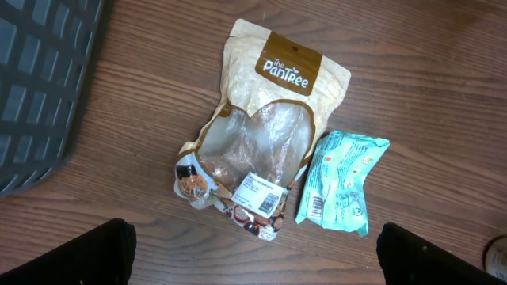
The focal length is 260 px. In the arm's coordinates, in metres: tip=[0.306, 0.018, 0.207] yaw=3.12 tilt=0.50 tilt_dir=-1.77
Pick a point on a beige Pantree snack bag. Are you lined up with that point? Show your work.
Beige Pantree snack bag: pixel (240, 166)
Spot straight below the gripper: (237, 180)
Offset right in the picture ≈ 0.003 m
Offset up in the picture ≈ 0.015 m
Picture right, in the arm's axes = (cos(yaw), sin(yaw)) = (cos(3.12), sin(3.12)) = (-1.000, 0.022)
Picture up, in the arm's axes = (-sin(yaw), cos(yaw)) = (-0.022, -1.000)
Move = offset right × picture right + offset up × picture up = 0.003 × (-1.000, 0.022) + 0.015 × (-0.022, -1.000) = (-0.003, -0.015) m
New position = tip + move = (0.306, 0.018) + (-0.003, -0.015) = (0.303, 0.003) m
Length of the move = √((-0.003)² + (-0.015)²) = 0.015 m
Lined up (within 0.02 m)? 0.015 < 0.02, so yes
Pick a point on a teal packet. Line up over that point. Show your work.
Teal packet: pixel (349, 153)
Spot straight below the gripper: (237, 180)
Offset right in the picture ≈ 0.123 m
Offset up in the picture ≈ 0.031 m
Picture right, in the arm's axes = (cos(yaw), sin(yaw)) = (cos(3.12), sin(3.12)) = (-1.000, 0.022)
Picture up, in the arm's axes = (-sin(yaw), cos(yaw)) = (-0.022, -1.000)
Move = offset right × picture right + offset up × picture up = 0.123 × (-1.000, 0.022) + 0.031 × (-0.022, -1.000) = (-0.124, -0.028) m
New position = tip + move = (0.306, 0.018) + (-0.124, -0.028) = (0.182, -0.010) m
Length of the move = √((-0.124)² + (-0.028)²) = 0.127 m
Lined up to begin with (within 0.02 m)? 0.127 ≥ 0.02, so no
